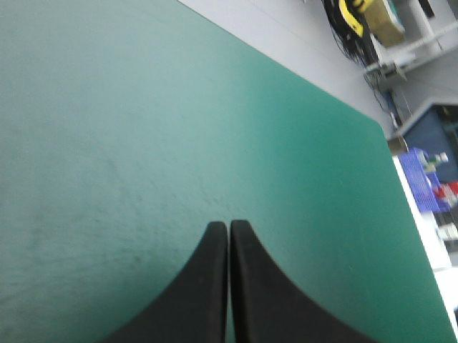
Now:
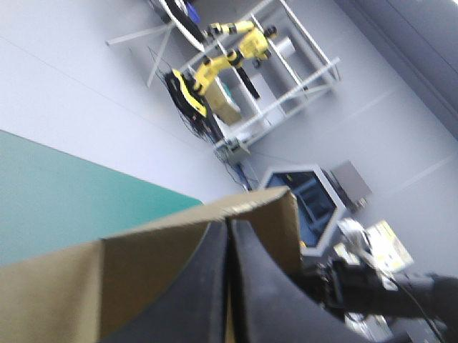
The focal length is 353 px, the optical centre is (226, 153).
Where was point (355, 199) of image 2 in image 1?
out of view
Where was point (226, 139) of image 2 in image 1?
[381, 63]
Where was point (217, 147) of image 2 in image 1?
[368, 71]
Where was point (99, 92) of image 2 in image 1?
[254, 3]
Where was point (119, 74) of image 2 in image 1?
out of view
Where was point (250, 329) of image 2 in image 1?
on the gripper
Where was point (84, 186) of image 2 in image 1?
[282, 96]
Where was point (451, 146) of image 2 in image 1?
out of view
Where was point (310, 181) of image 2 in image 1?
out of view
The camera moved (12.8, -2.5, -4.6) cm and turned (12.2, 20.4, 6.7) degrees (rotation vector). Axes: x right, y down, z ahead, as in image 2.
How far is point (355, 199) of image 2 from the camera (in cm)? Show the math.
In image 1: out of view, so can't triangulate
Estimated depth: about 435.3 cm
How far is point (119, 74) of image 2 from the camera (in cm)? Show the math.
In image 1: out of view, so can't triangulate
Estimated depth: about 331.2 cm
